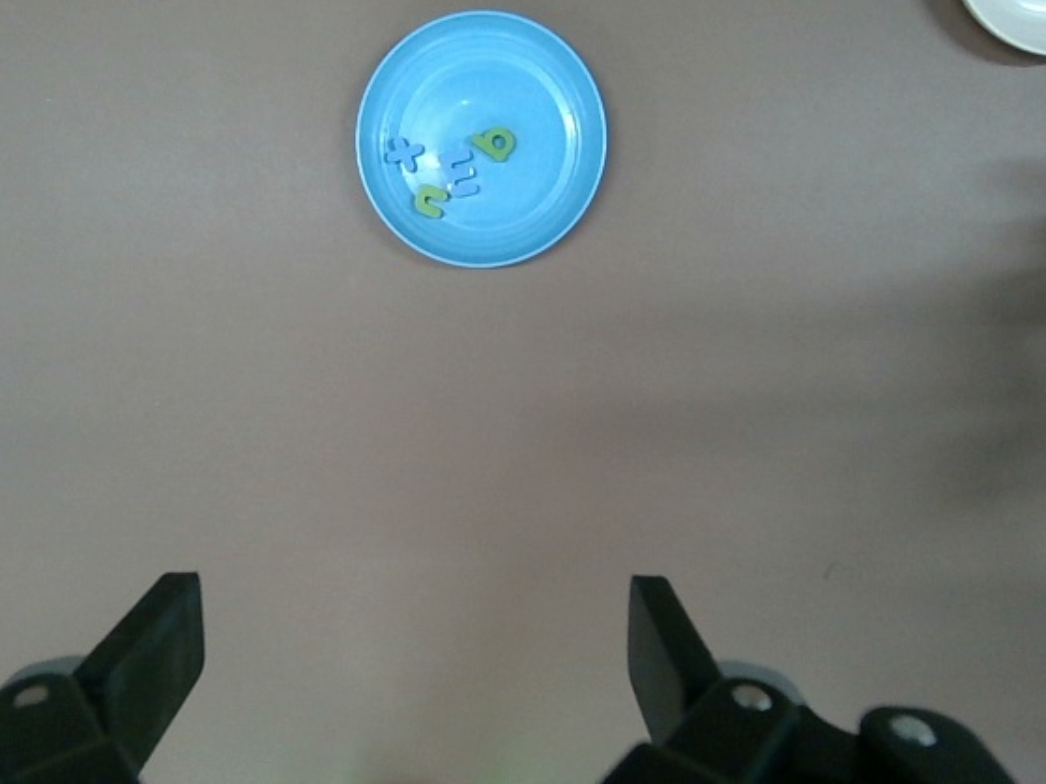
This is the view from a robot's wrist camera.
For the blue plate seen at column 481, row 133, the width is 20 cm.
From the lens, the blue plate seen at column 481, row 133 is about 59 cm away.
